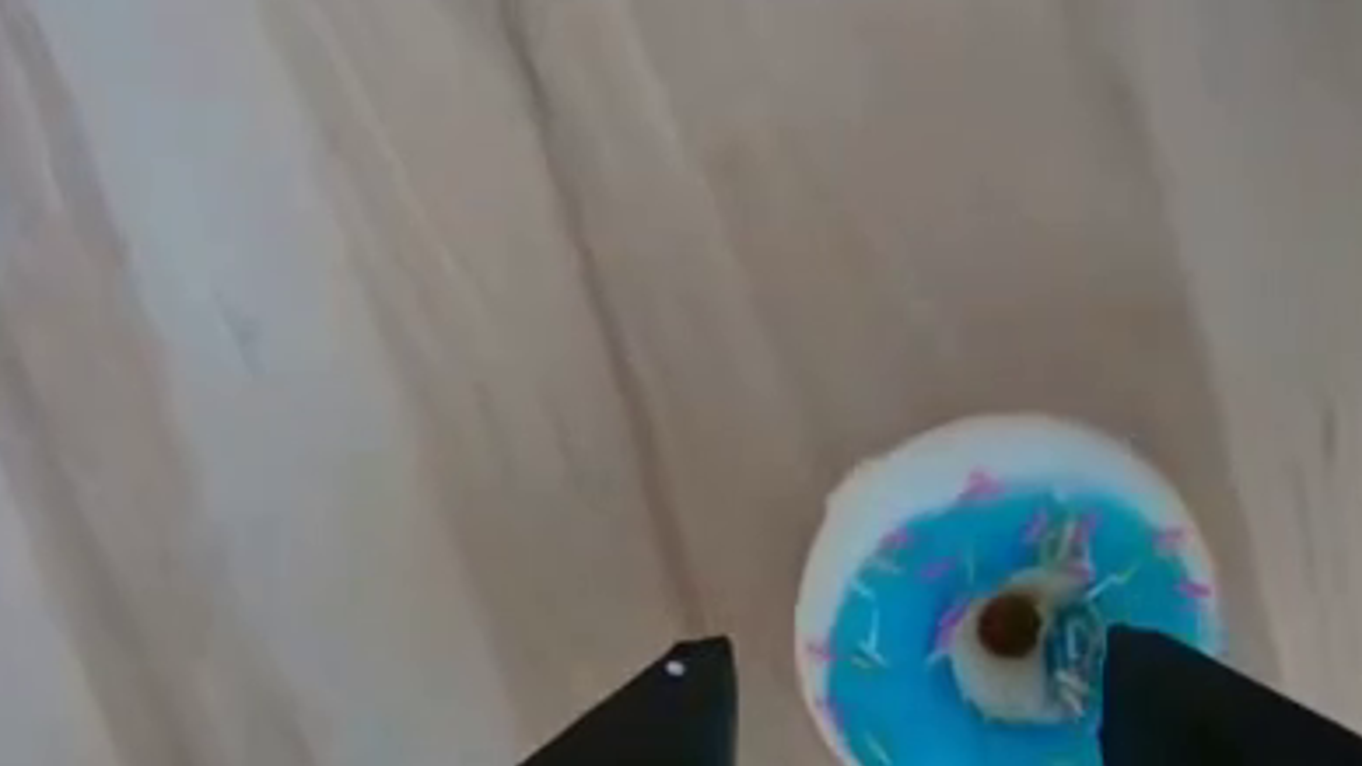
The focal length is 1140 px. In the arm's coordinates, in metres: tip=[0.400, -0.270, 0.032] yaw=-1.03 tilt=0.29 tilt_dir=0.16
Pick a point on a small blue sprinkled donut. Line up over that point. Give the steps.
Small blue sprinkled donut: at (1006, 673)
Spot straight below the gripper: (881, 624)
Gap right in the picture ≈ 0.014 m
Gap up in the picture ≈ -0.006 m
Picture right, in the arm's axes = (cos(yaw), sin(yaw)) = (cos(-1.03), sin(-1.03)) = (0.515, -0.857)
Picture up, in the arm's axes = (-sin(yaw), cos(yaw)) = (0.857, 0.515)
Move = gap right × picture right + gap up × picture up = 0.014 × (0.515, -0.857) + (-0.006) × (0.857, 0.515) = (0.002, -0.015) m
New position = tip + move = (0.400, -0.270) + (0.002, -0.015) = (0.402, -0.285) m
Length of the move = √(0.002² + (-0.015)²) = 0.015 m
Lined up already (within 0.02 m)? 0.015 < 0.02, so yes
